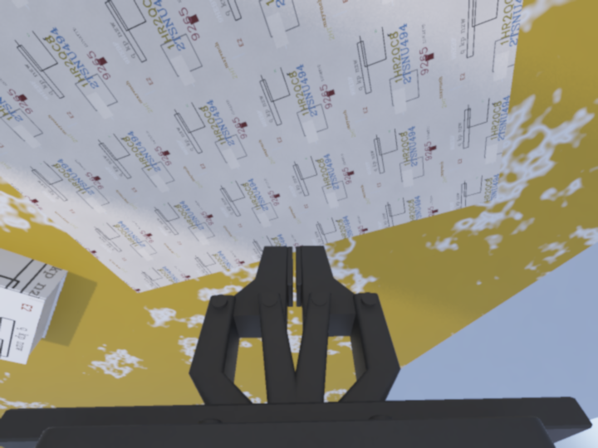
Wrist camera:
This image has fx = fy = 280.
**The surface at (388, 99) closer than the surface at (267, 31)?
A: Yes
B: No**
B: No

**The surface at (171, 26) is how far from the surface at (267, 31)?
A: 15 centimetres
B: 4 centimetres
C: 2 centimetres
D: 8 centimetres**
B: 4 centimetres

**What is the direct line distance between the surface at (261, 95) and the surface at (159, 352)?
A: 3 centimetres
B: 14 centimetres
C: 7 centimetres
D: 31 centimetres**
D: 31 centimetres

